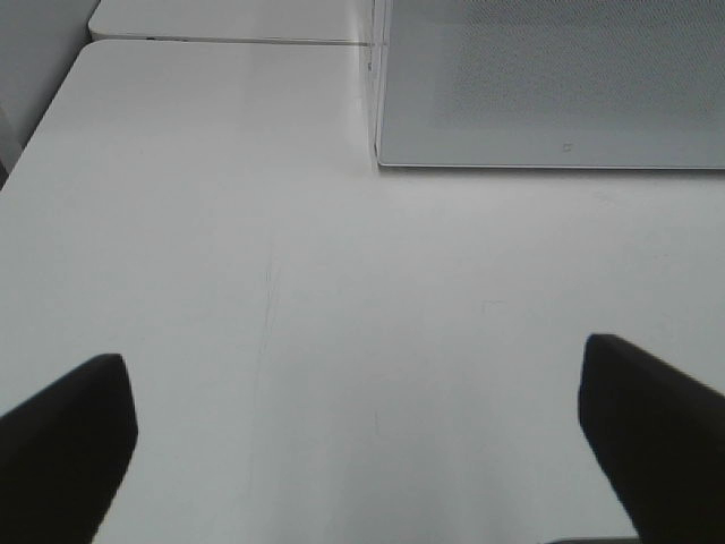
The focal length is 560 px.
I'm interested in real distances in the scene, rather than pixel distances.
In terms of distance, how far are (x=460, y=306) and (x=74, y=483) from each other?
359 millimetres

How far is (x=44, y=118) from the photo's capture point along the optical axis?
0.58m

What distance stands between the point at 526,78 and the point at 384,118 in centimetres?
12.1

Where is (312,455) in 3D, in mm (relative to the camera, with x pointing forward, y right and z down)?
(357, -31, 132)

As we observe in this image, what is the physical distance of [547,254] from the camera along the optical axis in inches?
18.45

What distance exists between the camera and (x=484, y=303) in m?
0.44

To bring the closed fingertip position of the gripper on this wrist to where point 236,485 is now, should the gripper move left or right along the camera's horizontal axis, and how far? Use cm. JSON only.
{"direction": "left", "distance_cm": 7.6}

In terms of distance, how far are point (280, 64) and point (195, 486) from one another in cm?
47.6

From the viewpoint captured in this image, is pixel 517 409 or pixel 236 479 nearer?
pixel 236 479

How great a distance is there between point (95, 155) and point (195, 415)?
0.30m

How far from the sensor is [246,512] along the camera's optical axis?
33.4cm

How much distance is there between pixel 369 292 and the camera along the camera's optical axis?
441 millimetres

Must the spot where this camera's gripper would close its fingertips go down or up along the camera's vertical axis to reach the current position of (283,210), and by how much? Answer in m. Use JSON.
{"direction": "up", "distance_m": 0.065}

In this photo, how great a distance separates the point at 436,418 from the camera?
374 millimetres

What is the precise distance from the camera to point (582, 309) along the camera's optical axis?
0.43 meters

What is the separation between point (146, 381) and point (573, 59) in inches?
15.95

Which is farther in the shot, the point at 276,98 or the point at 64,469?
the point at 276,98

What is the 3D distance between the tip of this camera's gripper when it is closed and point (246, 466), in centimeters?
26.3

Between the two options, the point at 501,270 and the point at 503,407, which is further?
the point at 501,270

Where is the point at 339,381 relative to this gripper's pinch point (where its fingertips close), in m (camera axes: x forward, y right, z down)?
(0.270, -0.015, 0.062)

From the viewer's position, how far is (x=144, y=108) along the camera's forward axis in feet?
1.96

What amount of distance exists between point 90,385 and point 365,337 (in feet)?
1.05

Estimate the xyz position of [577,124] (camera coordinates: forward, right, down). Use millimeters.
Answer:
(495, 191, -108)

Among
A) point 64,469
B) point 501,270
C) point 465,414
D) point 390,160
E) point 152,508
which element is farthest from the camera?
point 390,160

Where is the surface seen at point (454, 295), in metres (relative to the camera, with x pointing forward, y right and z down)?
(0.441, 0.075, 0.038)

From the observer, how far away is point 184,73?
2.103 ft

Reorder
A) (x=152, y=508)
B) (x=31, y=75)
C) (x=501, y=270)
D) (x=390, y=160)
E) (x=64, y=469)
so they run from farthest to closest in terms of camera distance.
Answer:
1. (x=31, y=75)
2. (x=390, y=160)
3. (x=501, y=270)
4. (x=152, y=508)
5. (x=64, y=469)
